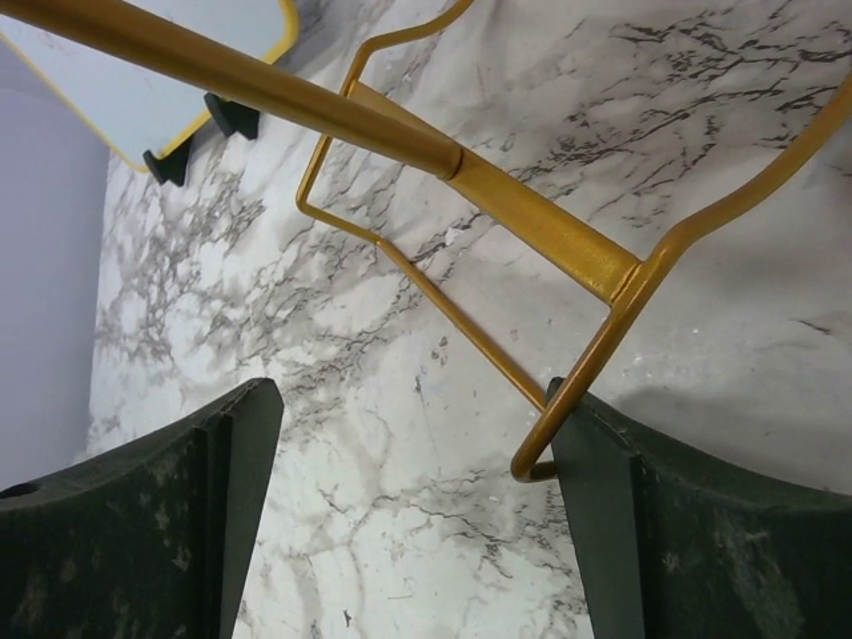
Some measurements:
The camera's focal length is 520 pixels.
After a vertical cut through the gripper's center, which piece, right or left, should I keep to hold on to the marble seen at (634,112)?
Right
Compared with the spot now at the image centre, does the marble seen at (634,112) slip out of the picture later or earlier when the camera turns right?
Later
